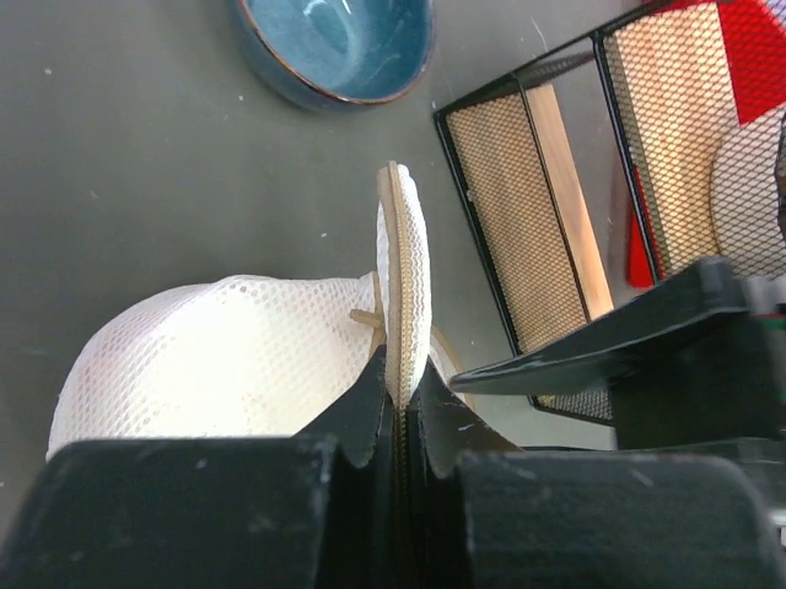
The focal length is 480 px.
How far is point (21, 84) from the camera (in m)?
0.254
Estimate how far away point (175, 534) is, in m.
0.030
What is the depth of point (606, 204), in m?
0.560
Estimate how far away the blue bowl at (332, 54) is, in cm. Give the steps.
Real span ≈ 12.1 cm
Opposite edges: (246, 55), (429, 55)
Span in the image = 429 - 246 = 183 px
Distance from the camera = focal length × real span / span in the image = 480 × 12.1 / 183 = 31.7 cm
